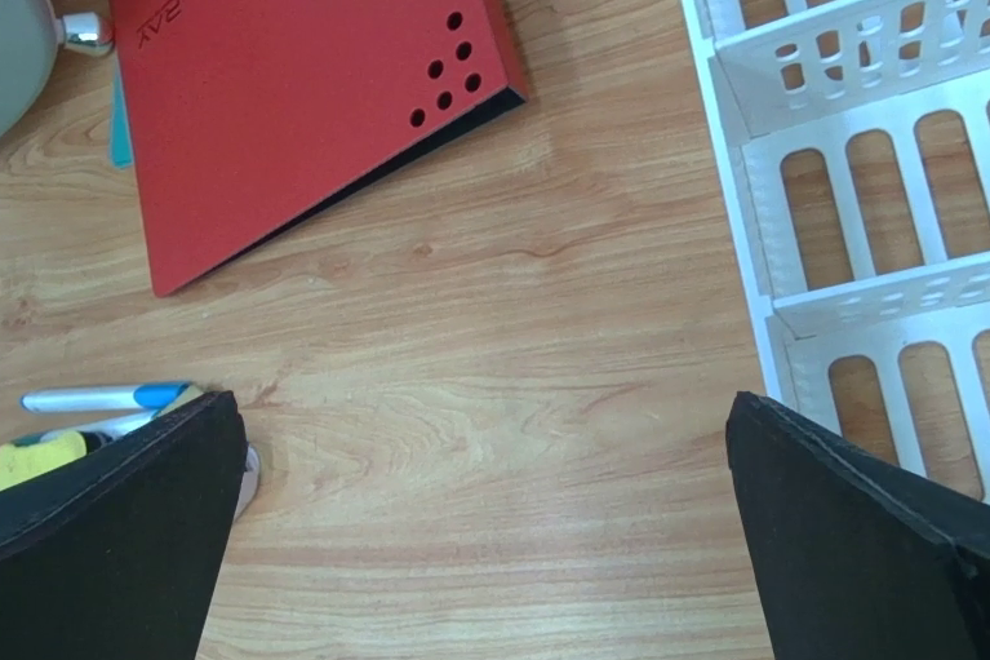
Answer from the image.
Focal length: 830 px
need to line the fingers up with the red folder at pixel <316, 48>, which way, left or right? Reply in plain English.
From what I can see, left.
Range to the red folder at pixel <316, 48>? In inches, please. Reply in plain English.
Close to 15.3 in.
